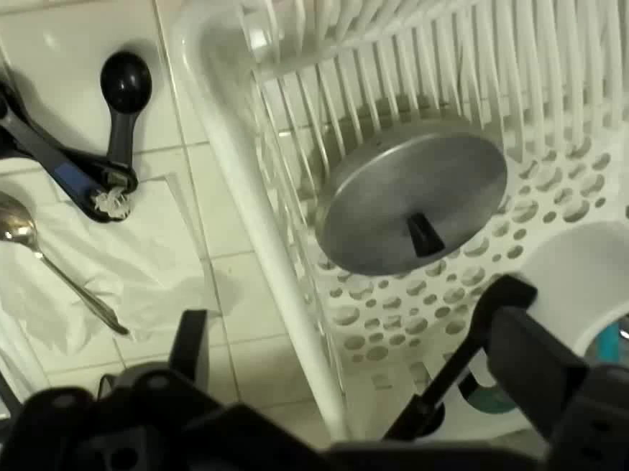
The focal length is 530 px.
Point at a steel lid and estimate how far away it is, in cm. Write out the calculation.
Position in the image: (423, 194)
Edges: (322, 250), (495, 143)
Size in pixels = √((495 - 322)² + (250 - 143)²) = 203 px
Real size ≈ 15.0 cm
Depth = focal length × real size / size in pixels = 530 × 15.0 / 203 = 39.2 cm
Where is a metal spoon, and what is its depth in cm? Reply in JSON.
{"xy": [70, 283], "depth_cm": 48.0}
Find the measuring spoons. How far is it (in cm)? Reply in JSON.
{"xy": [74, 180], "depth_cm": 41.1}
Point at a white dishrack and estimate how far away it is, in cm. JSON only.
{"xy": [250, 209], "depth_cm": 33.1}
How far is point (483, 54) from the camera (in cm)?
39.1
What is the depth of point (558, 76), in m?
0.406
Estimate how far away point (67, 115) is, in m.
0.401
